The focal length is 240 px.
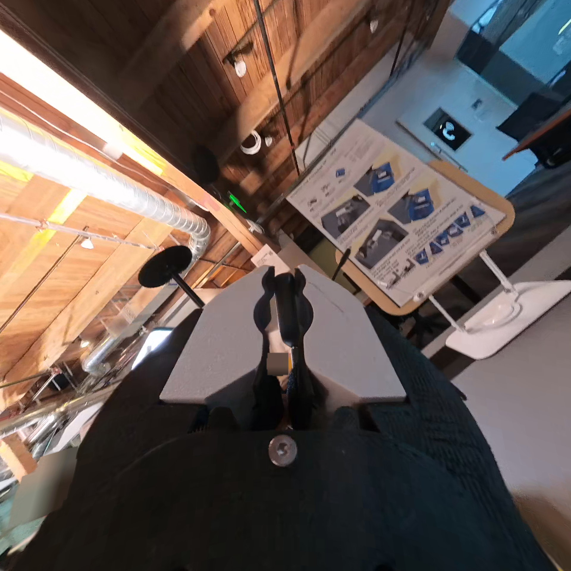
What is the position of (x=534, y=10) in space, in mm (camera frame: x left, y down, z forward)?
(-3740, -4138, 3602)

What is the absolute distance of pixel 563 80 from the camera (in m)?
3.559

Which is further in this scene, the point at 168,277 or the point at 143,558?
the point at 168,277

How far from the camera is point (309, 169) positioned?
4.193 m

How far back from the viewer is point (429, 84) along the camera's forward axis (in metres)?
4.462

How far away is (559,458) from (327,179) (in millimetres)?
655

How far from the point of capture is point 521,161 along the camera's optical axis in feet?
13.661

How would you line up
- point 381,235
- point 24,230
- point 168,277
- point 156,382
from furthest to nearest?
point 24,230 → point 168,277 → point 381,235 → point 156,382

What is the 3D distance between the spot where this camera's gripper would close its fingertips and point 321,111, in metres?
5.049

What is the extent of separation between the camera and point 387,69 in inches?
175.89

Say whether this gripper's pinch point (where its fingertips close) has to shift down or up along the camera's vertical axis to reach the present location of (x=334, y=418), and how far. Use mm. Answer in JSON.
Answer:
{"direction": "down", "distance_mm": 42}

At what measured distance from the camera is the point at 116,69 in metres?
1.947

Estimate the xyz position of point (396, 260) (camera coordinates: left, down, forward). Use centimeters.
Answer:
(-26.2, -5.8, 56.3)

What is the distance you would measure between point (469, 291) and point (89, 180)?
9.571ft

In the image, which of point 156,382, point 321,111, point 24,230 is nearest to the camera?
point 156,382

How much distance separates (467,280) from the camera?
265.5 cm

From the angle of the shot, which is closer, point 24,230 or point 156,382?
point 156,382

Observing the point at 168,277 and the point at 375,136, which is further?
the point at 168,277

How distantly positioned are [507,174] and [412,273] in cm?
548.5

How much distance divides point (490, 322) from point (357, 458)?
0.655m

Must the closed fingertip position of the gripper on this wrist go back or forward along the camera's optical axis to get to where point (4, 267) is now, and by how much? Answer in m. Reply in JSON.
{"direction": "forward", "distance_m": 1.981}

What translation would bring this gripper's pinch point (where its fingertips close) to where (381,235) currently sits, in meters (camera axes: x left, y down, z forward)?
(-0.235, -0.111, 0.441)

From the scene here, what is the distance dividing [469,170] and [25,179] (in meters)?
6.100

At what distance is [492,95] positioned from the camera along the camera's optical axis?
4282 mm

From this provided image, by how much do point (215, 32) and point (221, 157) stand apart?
45.07 inches

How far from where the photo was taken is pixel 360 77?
13.545ft

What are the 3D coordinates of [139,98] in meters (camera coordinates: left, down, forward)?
(1.201, -1.530, 1.964)
